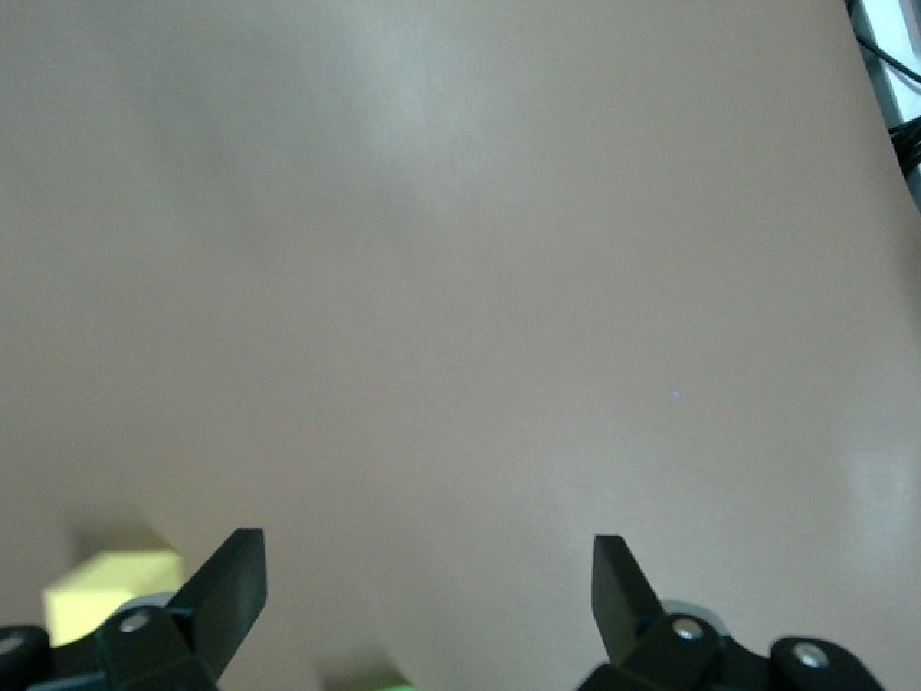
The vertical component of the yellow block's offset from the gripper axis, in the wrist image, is 13 centimeters down.
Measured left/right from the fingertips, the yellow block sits 26 centimeters left.
